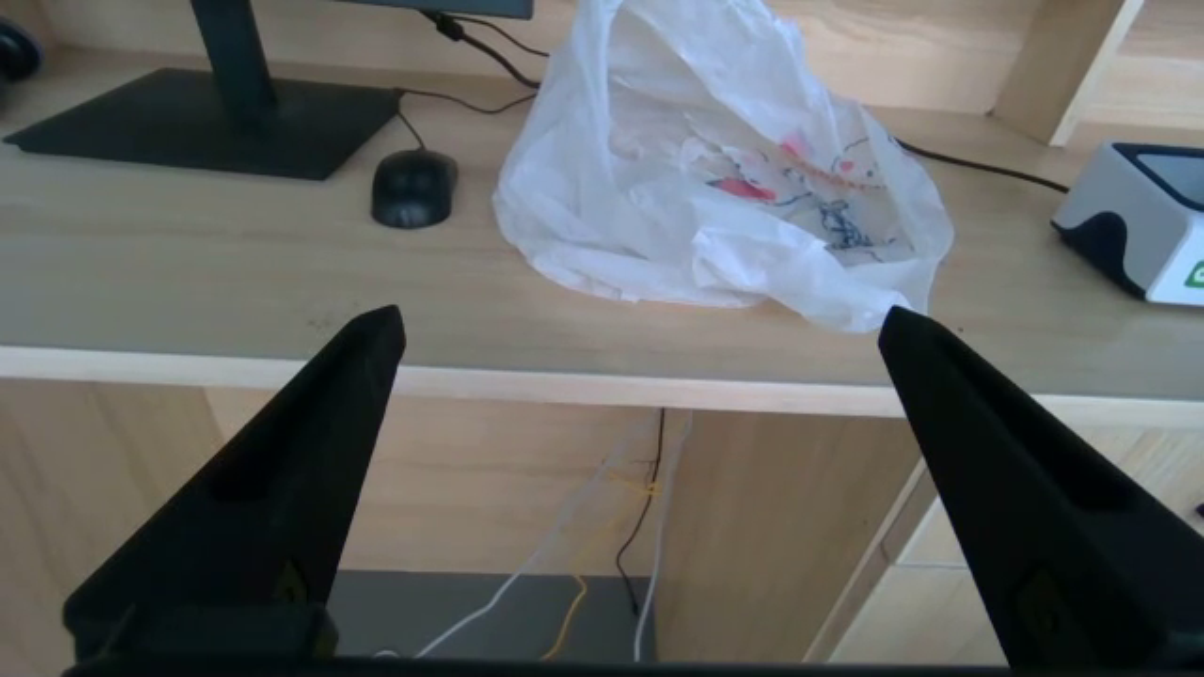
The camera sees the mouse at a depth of 39 centimeters.
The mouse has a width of 5 centimeters.
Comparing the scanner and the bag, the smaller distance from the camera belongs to the scanner.
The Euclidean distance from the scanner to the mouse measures 46 centimeters.
